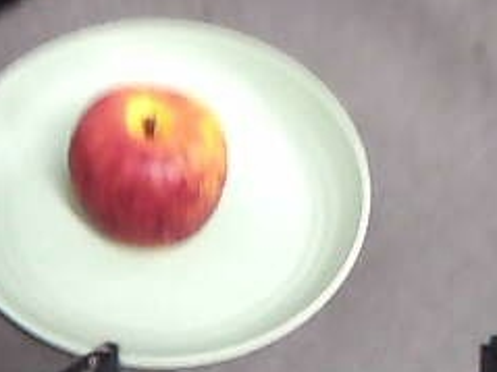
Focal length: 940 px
Suppose a toy car drives from the apple straight to the photo's right side. Does it have to cross the middle of the photo?
Yes.
The apple would vanish from the frame earliest under a pan in which direction, left or right?
Right.
